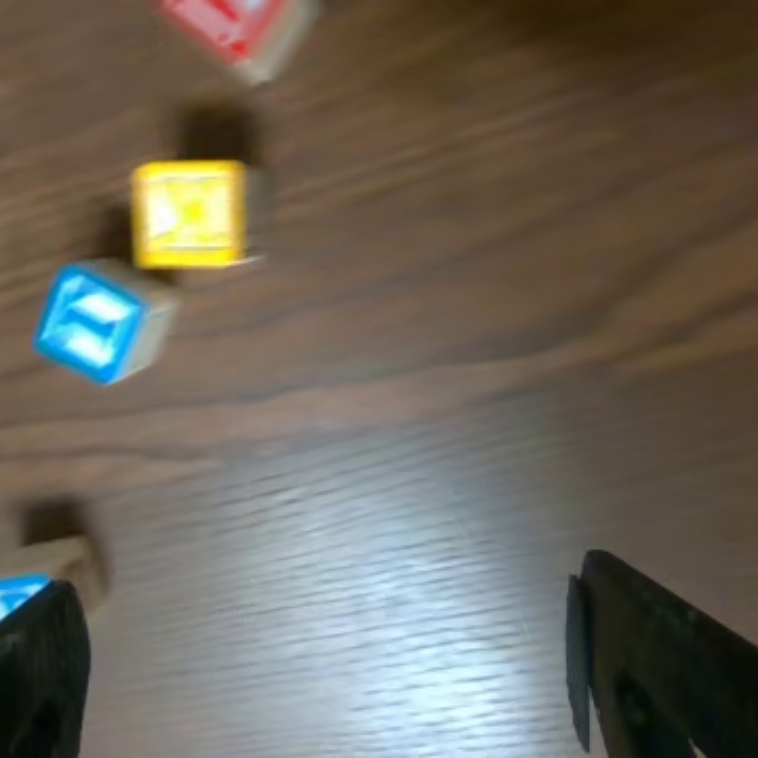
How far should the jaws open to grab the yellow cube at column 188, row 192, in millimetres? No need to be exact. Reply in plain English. It measures about 35 millimeters.
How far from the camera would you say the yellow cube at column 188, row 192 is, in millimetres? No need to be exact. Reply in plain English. Around 203 millimeters.
